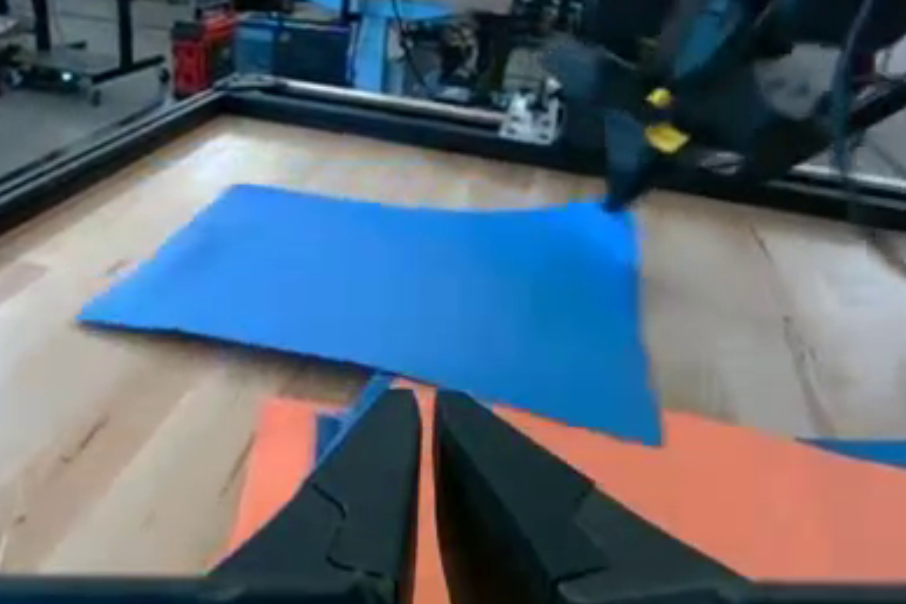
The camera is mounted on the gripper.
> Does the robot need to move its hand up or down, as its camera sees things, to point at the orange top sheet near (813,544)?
down
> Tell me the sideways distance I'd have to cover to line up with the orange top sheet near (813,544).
right by 0.179 m
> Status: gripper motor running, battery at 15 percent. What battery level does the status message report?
15 percent
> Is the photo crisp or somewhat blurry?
somewhat blurry
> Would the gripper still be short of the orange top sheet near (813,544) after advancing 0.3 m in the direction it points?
no
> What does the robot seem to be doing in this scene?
handling flat colored sheets
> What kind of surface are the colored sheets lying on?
a wooden tabletop
